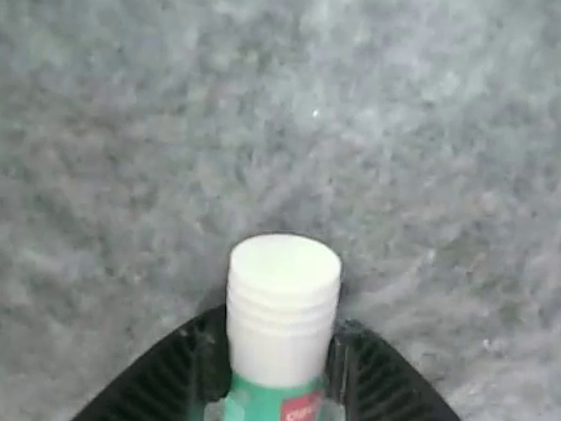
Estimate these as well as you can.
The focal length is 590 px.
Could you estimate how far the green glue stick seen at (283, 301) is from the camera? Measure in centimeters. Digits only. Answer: 10.8
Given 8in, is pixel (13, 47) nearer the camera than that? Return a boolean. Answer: True
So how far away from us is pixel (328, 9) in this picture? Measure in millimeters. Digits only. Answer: 95
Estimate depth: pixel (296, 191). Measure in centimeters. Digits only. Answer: 10.7
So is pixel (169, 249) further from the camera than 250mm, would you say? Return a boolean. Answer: False
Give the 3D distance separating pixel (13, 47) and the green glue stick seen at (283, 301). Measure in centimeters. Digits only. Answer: 6.2
